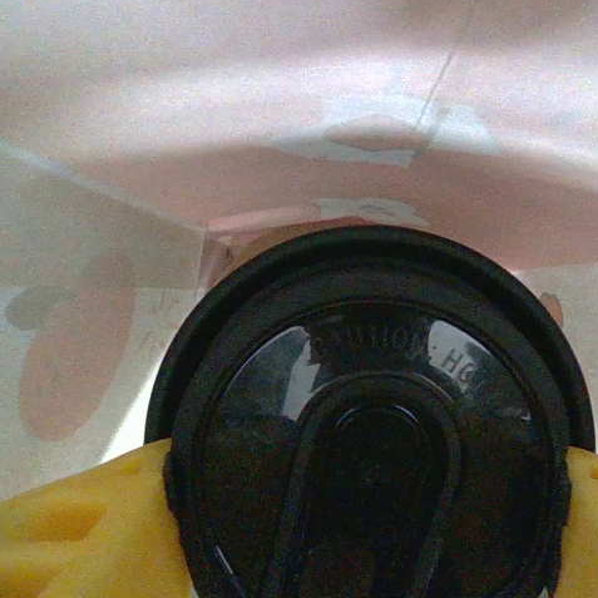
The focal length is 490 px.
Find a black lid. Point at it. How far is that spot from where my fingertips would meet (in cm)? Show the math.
Where the fingertips would meet: at (367, 475), depth ≈ 9.3 cm
Black lid: at (370, 403), depth ≈ 8.1 cm
Forward = object depth − fingertip depth = 8.1 − 9.3 = -1.2 cm
Right of the fingertips ≈ 0.0 cm
Down from the fingertips ≈ -1.7 cm
Distance = √(forward² + right² + down²) = √((-1.2)² + 0.0² + (-1.7)²) = 2.1 cm
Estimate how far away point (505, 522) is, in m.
0.082
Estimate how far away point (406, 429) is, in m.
0.082
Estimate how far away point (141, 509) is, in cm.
7.1
